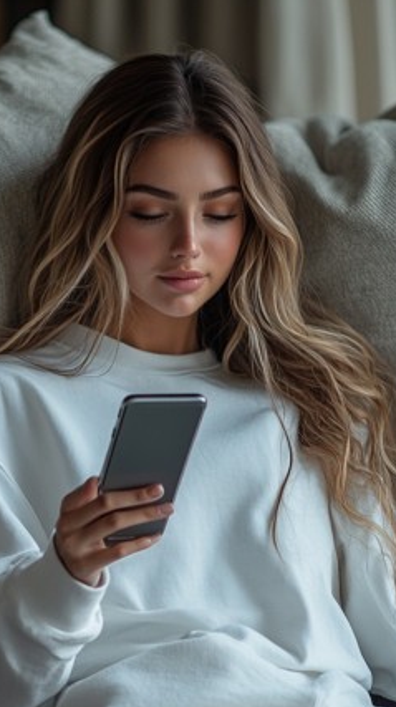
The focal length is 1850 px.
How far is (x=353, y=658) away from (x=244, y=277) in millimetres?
415

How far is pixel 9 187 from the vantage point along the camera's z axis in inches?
78.8

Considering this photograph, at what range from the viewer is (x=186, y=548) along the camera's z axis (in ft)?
5.94

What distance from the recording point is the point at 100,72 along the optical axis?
7.47 feet

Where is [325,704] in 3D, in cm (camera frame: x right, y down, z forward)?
(12, 33, 170)

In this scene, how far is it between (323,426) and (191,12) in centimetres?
203

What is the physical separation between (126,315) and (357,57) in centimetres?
170

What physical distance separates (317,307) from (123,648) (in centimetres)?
50

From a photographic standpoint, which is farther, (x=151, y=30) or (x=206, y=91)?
(x=151, y=30)

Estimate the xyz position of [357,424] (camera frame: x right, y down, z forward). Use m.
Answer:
(0.17, 0.08, 1.98)

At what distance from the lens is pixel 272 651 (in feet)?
5.77

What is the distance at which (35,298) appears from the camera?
76.2 inches

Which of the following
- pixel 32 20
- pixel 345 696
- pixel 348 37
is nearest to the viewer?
pixel 345 696

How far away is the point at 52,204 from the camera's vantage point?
1936 mm

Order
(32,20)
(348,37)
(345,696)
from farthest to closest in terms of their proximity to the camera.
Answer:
(348,37), (32,20), (345,696)

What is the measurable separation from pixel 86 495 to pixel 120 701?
0.68 feet

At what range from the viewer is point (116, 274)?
6.24 ft

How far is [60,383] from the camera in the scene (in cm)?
187

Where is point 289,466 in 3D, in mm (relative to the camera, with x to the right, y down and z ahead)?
(94, 116, 1909)

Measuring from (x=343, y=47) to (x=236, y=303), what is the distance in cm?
165

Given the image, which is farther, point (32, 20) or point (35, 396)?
point (32, 20)

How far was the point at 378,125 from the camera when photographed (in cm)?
218

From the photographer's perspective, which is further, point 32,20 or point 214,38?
point 214,38
